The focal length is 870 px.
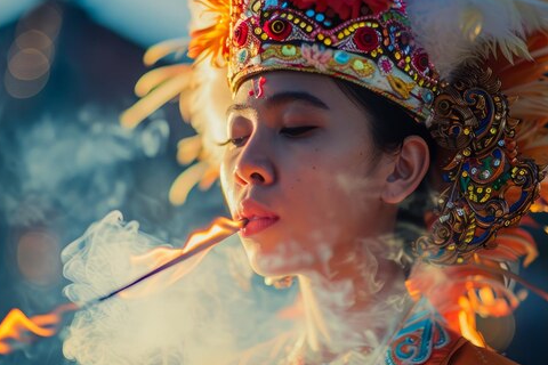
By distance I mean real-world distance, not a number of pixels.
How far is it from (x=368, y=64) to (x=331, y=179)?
0.30 meters

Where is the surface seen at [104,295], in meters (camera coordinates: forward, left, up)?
(2.08, 0.40, -0.27)

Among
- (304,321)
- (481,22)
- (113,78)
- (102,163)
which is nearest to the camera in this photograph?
(481,22)

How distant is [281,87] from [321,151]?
19cm

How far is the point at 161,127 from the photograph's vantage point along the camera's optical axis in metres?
4.60

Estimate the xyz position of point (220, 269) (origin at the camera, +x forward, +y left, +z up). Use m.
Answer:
(2.76, 0.17, -0.28)

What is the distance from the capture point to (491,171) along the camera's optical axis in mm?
2206

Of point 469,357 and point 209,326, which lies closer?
point 469,357

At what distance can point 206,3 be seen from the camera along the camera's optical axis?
2.47 meters

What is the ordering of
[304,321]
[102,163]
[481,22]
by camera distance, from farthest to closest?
[102,163] → [304,321] → [481,22]

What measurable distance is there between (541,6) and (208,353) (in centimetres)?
133

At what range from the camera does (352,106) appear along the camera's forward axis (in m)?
2.13

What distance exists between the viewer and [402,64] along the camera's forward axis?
2158 mm

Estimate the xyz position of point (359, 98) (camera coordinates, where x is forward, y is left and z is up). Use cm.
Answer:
(214, -21, 21)

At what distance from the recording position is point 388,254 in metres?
2.25

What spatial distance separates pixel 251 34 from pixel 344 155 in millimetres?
401

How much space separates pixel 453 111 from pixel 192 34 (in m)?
0.82

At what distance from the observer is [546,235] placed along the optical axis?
561cm

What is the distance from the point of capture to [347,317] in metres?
2.25

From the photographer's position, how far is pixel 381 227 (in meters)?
2.22

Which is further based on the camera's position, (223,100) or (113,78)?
(113,78)

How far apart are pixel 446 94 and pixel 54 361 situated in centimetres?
124

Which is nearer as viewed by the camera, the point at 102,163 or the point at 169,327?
the point at 169,327
